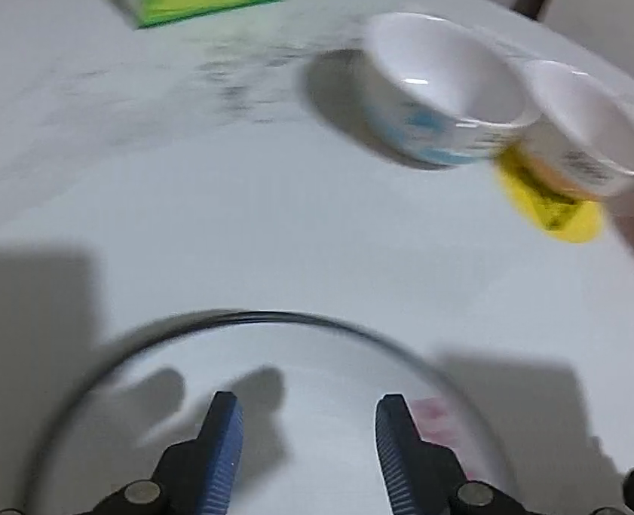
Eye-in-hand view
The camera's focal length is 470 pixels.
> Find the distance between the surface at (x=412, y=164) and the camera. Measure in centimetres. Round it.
Maybe 30 centimetres.
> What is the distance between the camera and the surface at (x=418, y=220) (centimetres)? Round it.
27 centimetres or so.
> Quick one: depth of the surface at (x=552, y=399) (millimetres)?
The depth is 226 millimetres.
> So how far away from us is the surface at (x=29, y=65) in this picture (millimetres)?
The depth is 285 millimetres.
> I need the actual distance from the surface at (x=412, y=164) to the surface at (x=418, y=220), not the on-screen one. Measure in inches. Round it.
About 2 inches, straight-line.
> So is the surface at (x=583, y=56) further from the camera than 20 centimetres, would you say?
yep
